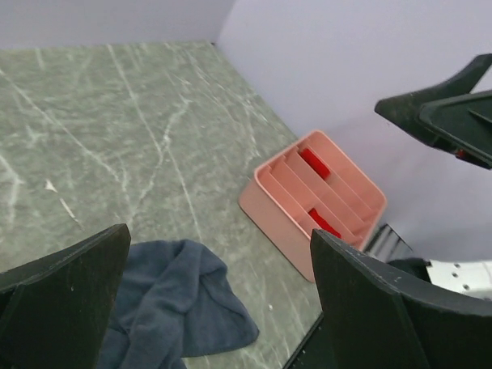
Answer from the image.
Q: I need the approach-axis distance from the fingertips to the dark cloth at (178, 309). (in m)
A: 0.064 metres.
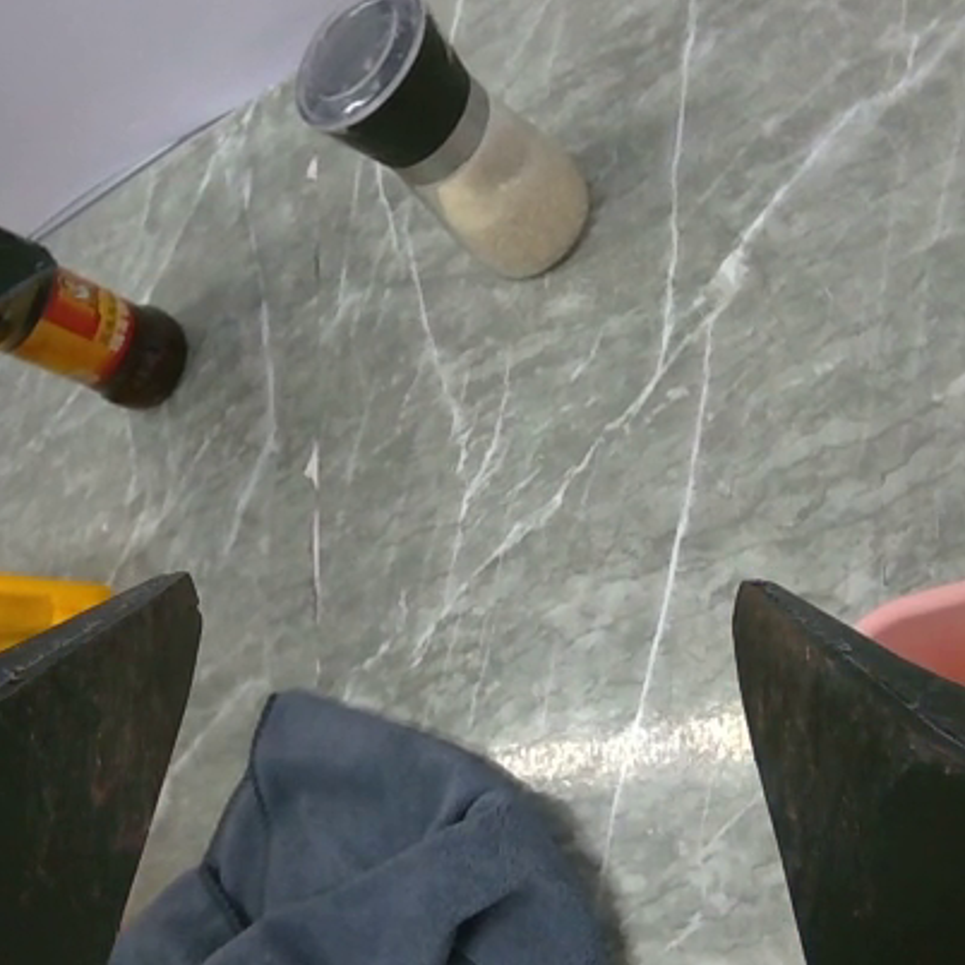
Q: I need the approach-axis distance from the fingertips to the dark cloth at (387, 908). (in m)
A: 0.023 metres.
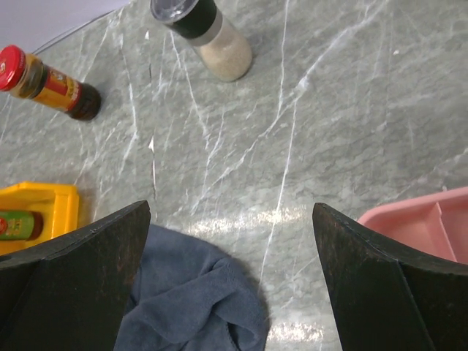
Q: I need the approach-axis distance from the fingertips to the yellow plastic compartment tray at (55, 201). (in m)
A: 0.161 metres.
